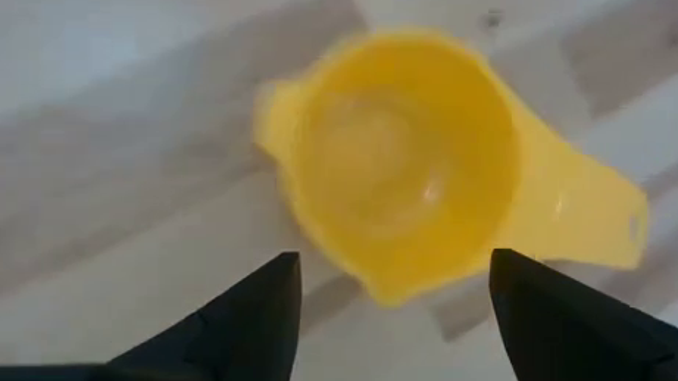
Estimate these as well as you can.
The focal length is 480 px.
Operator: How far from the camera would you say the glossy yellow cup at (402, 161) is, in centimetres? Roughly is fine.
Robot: Around 16 centimetres.
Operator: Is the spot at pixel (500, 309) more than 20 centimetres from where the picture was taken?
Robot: No.
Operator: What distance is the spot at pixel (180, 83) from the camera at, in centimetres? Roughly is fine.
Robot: Around 15 centimetres.
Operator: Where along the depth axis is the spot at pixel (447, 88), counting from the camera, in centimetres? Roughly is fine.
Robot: Around 15 centimetres.
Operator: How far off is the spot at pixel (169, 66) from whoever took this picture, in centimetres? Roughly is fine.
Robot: Around 15 centimetres.
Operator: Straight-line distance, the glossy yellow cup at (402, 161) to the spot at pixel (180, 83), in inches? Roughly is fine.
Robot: Around 3 inches.
